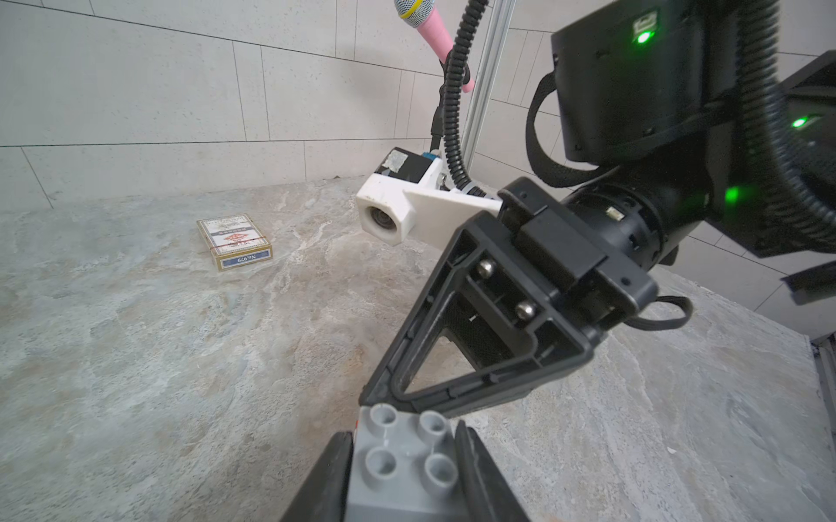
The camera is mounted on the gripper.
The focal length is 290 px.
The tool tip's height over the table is 105 mm.
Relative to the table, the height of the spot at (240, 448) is 0 mm.
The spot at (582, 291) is 140 mm above the table.
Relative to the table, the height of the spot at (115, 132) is 75 mm.
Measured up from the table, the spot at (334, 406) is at 0 mm.
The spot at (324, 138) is 65 mm above the table.
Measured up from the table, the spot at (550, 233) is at 154 mm.
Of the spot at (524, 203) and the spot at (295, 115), the spot at (524, 203) is higher.
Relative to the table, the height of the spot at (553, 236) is 154 mm.
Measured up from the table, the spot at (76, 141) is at 64 mm.
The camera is 200 mm above the table.
